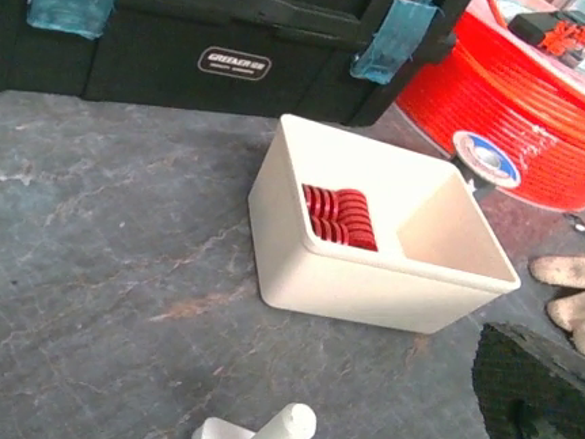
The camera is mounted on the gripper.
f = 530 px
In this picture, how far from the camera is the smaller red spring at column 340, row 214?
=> 15 inches.
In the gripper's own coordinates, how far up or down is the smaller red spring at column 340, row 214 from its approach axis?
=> Down 4 inches.
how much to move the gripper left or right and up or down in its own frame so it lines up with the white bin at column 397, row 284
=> Right 4 inches, down 4 inches.
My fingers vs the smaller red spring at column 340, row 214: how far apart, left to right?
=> Right 3 inches.
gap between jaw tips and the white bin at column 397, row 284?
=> 9 inches.
